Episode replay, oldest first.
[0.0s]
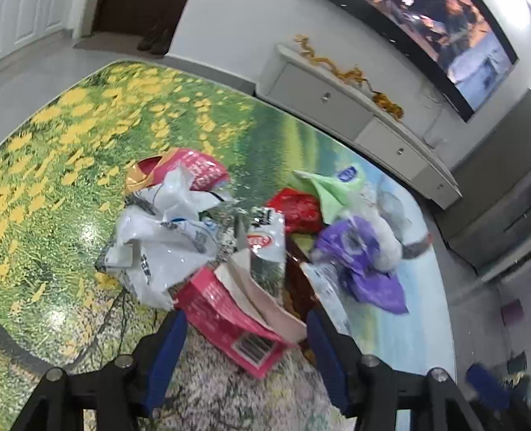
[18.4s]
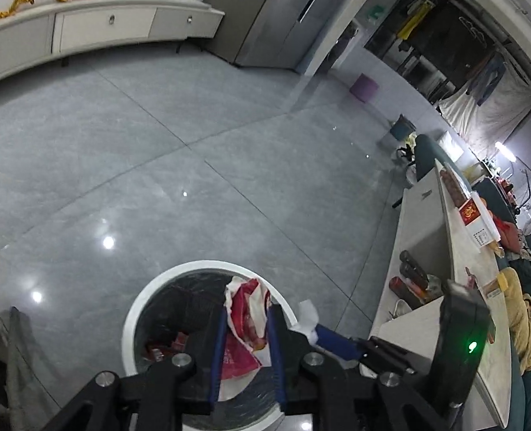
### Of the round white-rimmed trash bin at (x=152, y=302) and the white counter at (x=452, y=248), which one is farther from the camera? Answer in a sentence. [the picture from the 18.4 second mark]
I think the white counter.

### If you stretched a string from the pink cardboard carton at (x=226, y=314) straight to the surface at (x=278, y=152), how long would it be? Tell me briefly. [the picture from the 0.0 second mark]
Somewhere around 21.4 cm.

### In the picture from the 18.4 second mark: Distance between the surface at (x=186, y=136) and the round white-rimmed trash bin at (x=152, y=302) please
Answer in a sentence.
The distance is about 76.3 cm.

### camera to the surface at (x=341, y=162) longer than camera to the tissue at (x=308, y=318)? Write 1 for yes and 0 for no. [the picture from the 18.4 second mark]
1

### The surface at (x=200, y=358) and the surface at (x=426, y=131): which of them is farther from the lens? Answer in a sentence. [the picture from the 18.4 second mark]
The surface at (x=426, y=131) is the farther one.

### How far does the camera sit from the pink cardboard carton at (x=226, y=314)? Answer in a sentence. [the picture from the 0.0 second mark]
That's 11.7 cm.

